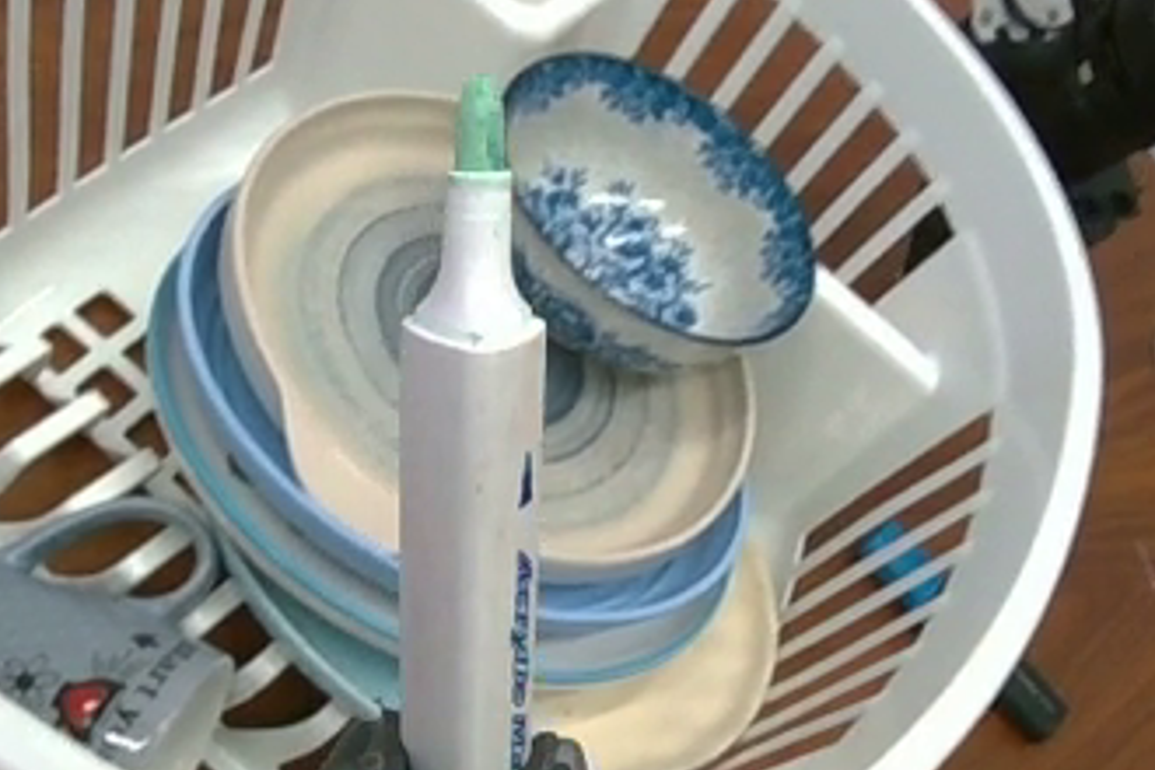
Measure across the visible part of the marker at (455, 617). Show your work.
Real size: about 1.2 cm
Edge pixels: (400, 617), (533, 617)
Size in pixels = 533 - 400 = 133 px
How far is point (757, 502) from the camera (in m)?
0.523
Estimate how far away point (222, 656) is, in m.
0.364
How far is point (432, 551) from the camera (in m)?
0.121
